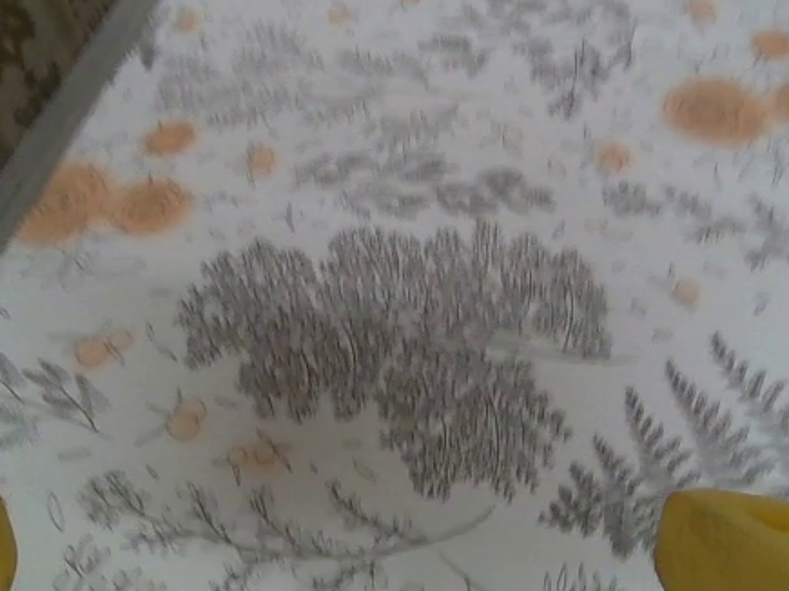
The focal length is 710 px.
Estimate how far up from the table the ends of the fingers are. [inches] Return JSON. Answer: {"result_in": 5.1}
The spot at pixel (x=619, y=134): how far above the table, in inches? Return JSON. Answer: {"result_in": 0.0}
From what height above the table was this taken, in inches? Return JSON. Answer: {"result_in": 8.9}
